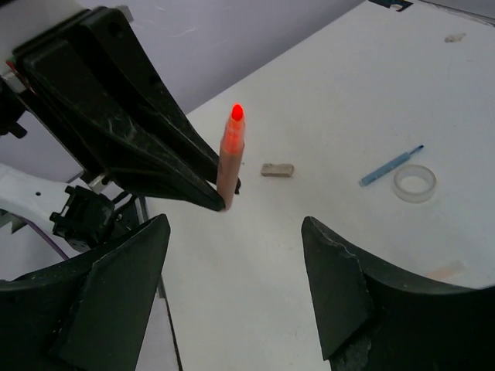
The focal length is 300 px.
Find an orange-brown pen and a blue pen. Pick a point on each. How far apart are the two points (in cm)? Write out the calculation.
Orange-brown pen: pixel (233, 141), depth ~ 12.8 cm
Blue pen: pixel (397, 161), depth ~ 43.5 cm
Gap across the image ~ 22.4 cm
Depth gap = 43.5 - 12.8 = 30.7 cm
Distance = sqrt(gap across the image**2 + depth gap**2) = sqrt(22.4**2 + 30.7**2) = 38.0 cm
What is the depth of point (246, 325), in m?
0.395
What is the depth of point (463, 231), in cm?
35.7
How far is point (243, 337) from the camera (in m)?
0.389
